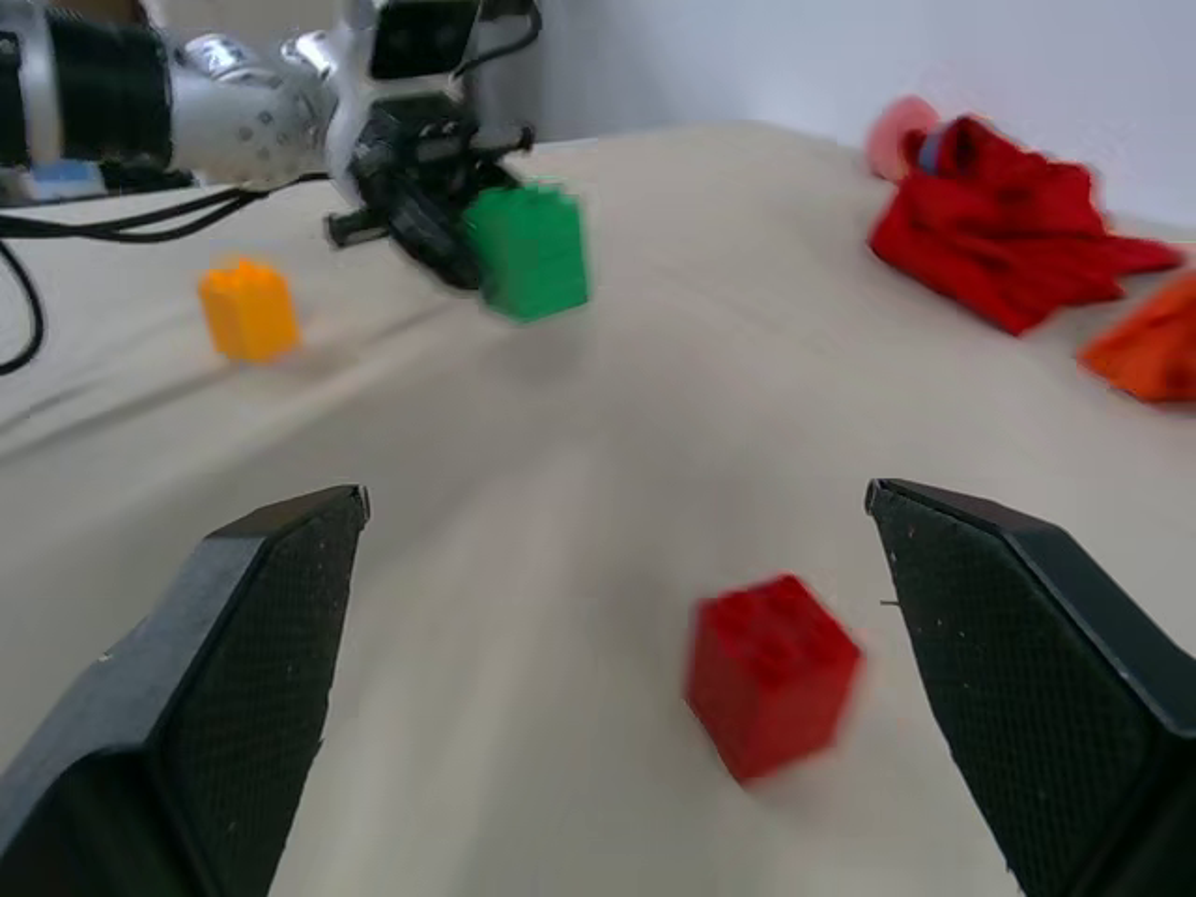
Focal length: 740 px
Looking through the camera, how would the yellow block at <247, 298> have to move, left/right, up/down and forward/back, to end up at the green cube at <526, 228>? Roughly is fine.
141 mm right, 13 mm up, 70 mm back
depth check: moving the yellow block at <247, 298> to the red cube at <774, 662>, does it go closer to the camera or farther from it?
closer
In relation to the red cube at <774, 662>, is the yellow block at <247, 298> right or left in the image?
left
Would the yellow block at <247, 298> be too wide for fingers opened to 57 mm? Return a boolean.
false
